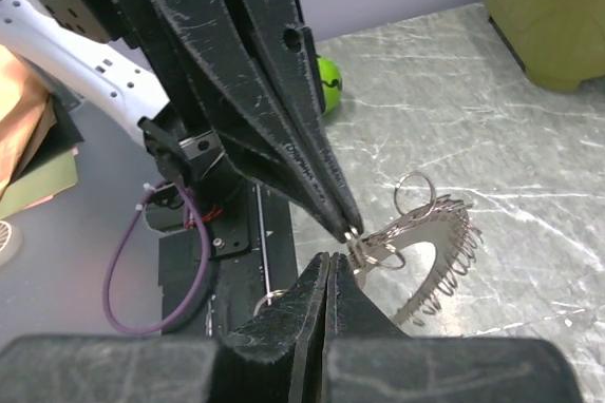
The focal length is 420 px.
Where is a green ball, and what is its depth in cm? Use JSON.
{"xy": [331, 75], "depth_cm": 53.5}
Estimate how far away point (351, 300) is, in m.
0.099
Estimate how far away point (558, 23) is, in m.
0.462
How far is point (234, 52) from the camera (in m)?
0.153
